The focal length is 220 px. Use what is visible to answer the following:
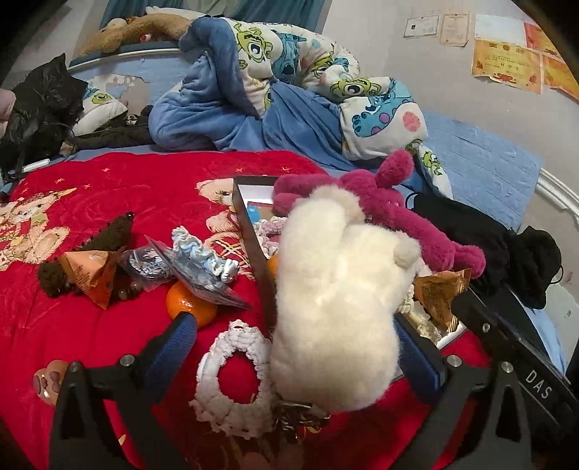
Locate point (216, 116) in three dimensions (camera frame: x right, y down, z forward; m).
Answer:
(-0.243, -0.433, 0.612)

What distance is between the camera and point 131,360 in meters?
0.061

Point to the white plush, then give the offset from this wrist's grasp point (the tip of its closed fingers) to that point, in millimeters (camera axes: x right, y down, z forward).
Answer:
(337, 311), offset (18, -11, -51)

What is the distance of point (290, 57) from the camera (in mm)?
651

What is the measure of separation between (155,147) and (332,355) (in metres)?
0.835

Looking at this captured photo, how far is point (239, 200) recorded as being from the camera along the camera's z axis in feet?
0.874

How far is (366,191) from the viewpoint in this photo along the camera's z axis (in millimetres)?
224

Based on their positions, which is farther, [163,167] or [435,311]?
[163,167]

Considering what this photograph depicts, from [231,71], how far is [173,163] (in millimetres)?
368

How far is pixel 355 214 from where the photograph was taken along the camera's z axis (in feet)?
0.653

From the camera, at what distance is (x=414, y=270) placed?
10.7 cm

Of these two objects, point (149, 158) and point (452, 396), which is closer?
point (452, 396)

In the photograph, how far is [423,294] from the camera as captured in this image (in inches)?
6.03

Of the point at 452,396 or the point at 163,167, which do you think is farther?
the point at 163,167

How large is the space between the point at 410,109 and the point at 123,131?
43.88 inches

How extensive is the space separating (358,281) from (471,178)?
925 millimetres

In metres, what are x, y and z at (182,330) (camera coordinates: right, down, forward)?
(-0.052, 0.040, 0.094)

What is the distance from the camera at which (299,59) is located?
0.712m
